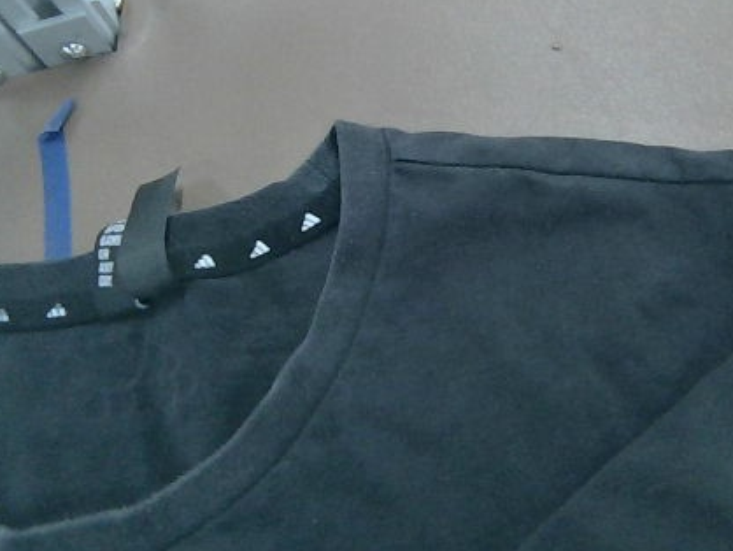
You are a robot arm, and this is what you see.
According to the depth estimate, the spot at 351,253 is 25.9cm from the camera.
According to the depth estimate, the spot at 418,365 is 24.7cm from the camera.
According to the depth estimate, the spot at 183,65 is 30.6cm from the camera.
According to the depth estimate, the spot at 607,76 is 27.2cm from the camera.
